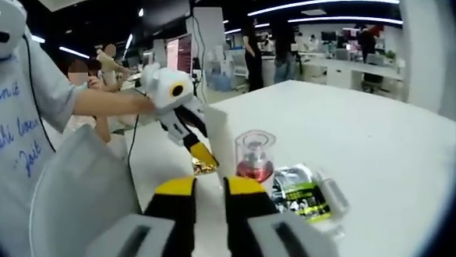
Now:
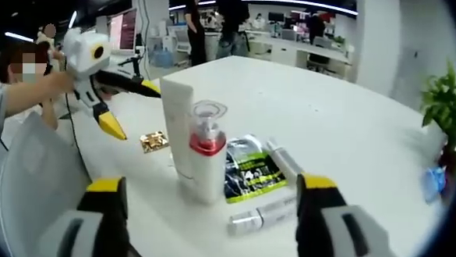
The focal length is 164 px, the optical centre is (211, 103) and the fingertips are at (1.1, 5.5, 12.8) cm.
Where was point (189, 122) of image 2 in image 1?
[238, 151]
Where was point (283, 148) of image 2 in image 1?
[332, 179]
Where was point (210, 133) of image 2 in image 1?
[257, 162]
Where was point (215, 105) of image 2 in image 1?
[264, 135]
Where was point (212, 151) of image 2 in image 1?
[258, 180]
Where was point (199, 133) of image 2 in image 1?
[246, 162]
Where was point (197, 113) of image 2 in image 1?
[246, 143]
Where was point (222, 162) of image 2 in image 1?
[269, 190]
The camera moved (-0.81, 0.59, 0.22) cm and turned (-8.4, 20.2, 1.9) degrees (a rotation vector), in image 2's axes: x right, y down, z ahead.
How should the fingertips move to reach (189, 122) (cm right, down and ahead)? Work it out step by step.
Same point in image 1: (238, 151)
Lens distortion: small
Without the rotation = (238, 151) rotated by (8.4, -20.2, -1.9) degrees = (181, 126)
Disparity in x = 181 - 189 = -8 px, too small to triangulate
Depth by eye ≈ 18.8 cm
Right of the camera = (x - centre x) · depth / focal length = (189 - 211) · 18.8 / 164 = -2.5 cm
Down from the camera = (y - centre y) · depth / focal length = (122 - 103) · 18.8 / 164 = 2.2 cm
From the fingertips = (right, down, depth) - fingertips = (-2.5, 2.2, 18.8) - (1.1, 5.5, 12.8) = (-3.6, -3.3, 6.0) cm
Between the fingers? no
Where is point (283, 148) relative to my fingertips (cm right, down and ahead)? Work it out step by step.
Same point in image 1: (332, 179)
Lens distortion: too large to triangulate
Depth by eye ≈ 29.7 cm
Right of the camera ≈ 14.3 cm
Down from the camera ≈ 9.0 cm
From the fingertips = (right, down, depth) - fingertips = (14.3, 9.0, 29.7) - (1.1, 5.5, 12.8) = (13.2, 3.5, 16.9) cm
Between the fingers? no
